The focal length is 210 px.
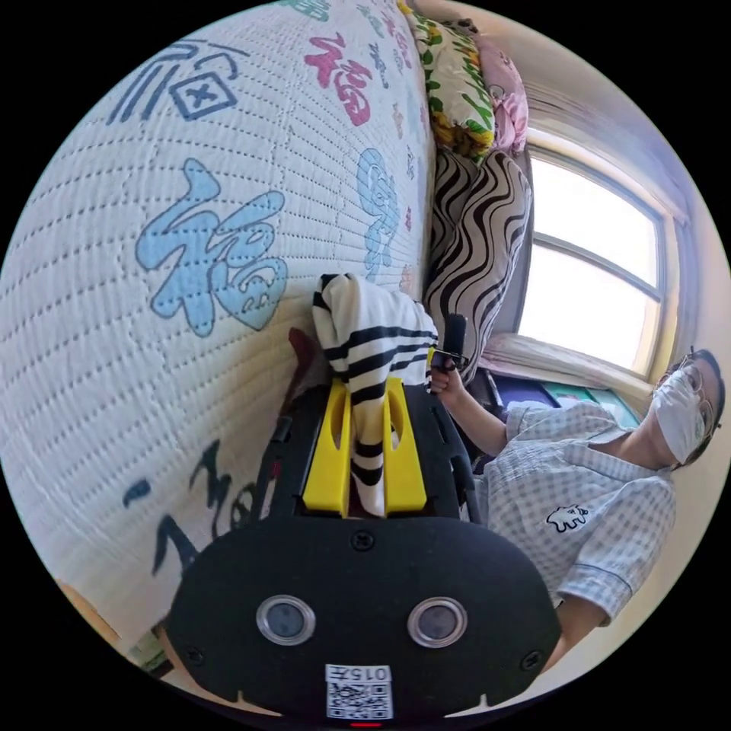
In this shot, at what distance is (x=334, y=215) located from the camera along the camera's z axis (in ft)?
0.564

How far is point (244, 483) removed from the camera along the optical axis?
14.7 centimetres

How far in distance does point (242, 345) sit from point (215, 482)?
100mm

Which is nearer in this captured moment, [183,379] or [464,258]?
[183,379]

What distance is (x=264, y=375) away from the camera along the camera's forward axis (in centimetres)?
15.3

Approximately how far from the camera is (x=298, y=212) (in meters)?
0.131

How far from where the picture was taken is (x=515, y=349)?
1190 millimetres

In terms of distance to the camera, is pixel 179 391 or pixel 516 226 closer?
pixel 179 391

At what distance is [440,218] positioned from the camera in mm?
898

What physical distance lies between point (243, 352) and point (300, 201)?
12.2 centimetres

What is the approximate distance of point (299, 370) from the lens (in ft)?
0.636

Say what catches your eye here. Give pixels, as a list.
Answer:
- bed quilt (152, 228)
- white quilted bedspread (114, 191)
- bright window (601, 266)
- striped short sleeve (373, 343)
- checked shirt (579, 502)

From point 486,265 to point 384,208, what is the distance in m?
0.682

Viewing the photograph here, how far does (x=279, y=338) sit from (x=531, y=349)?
4.971ft

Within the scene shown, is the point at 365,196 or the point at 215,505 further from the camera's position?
the point at 365,196

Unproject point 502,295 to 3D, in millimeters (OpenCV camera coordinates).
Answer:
(646, -370, 880)

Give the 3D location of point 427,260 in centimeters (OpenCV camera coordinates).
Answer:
(27.0, -51.7, 88.9)

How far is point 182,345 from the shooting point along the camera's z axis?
85mm
